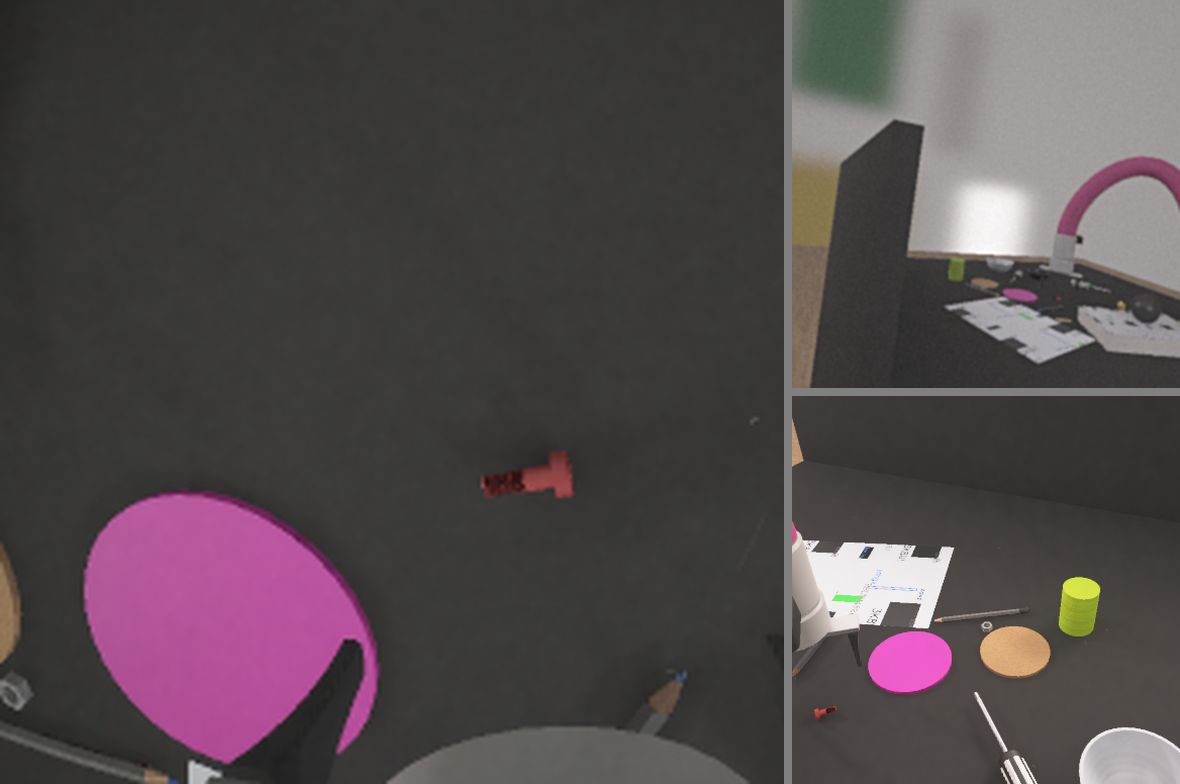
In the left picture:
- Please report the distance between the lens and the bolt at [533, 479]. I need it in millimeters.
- 172 millimetres
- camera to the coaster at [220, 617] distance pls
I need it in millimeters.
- 210 millimetres
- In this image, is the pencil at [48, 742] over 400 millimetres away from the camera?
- No
